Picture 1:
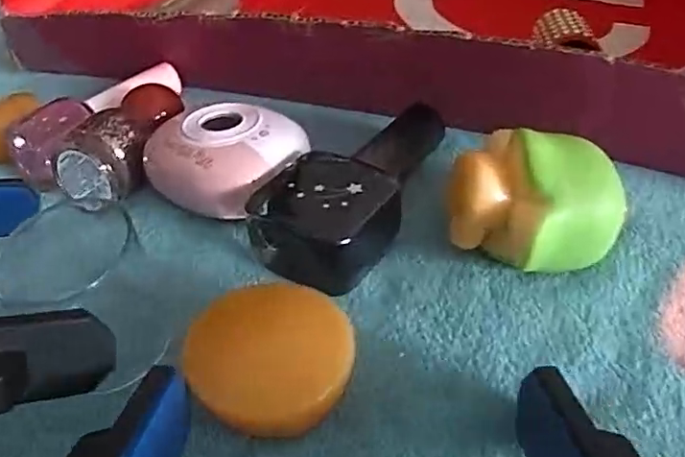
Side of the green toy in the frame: right.
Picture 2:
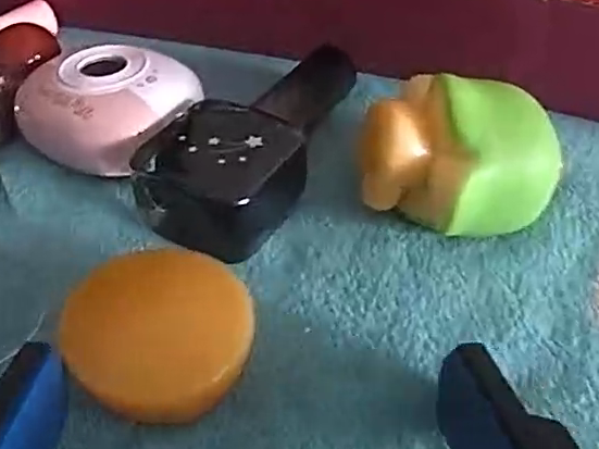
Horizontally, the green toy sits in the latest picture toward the right.
